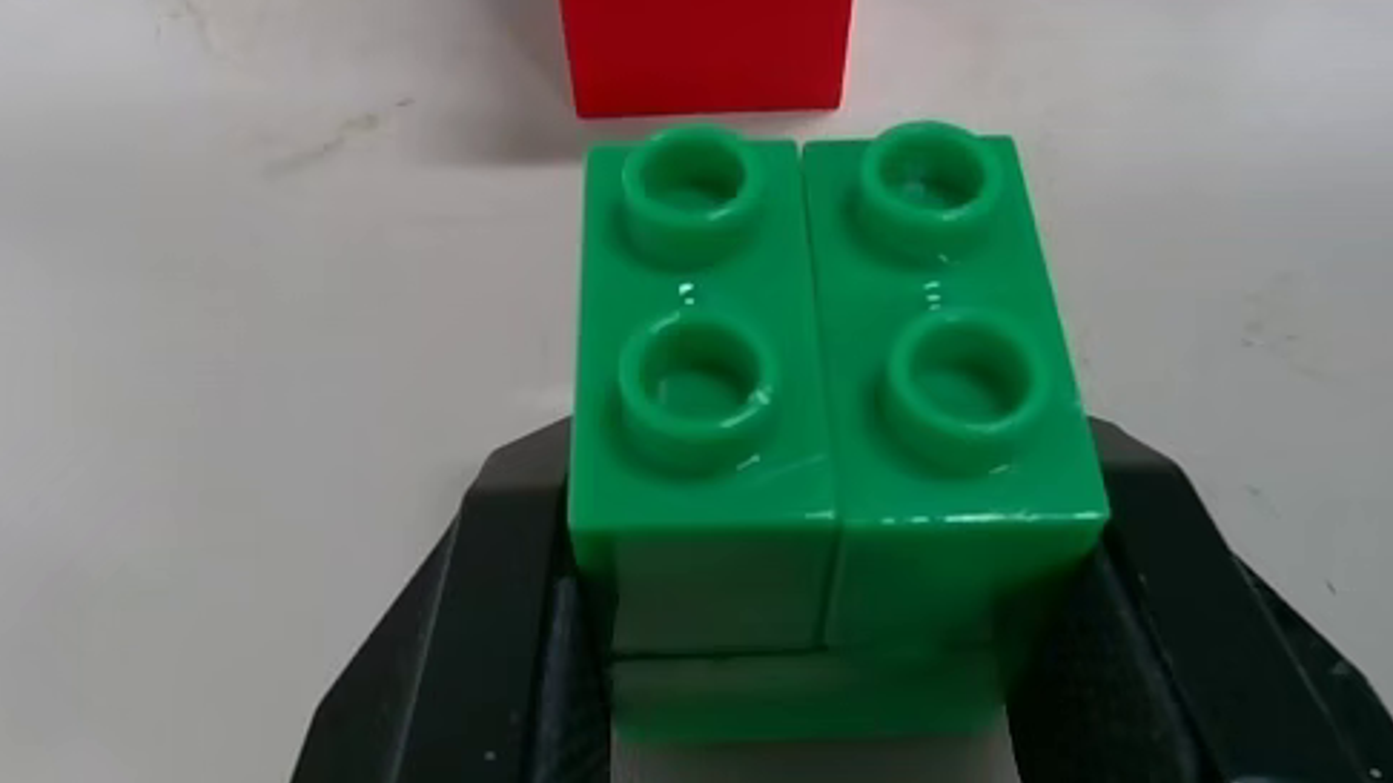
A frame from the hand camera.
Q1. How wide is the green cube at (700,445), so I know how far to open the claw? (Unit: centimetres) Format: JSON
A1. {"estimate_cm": 1.6}

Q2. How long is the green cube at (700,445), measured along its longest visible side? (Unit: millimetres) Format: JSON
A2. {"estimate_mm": 39}

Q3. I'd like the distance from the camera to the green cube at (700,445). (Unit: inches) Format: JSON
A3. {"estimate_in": 2.7}

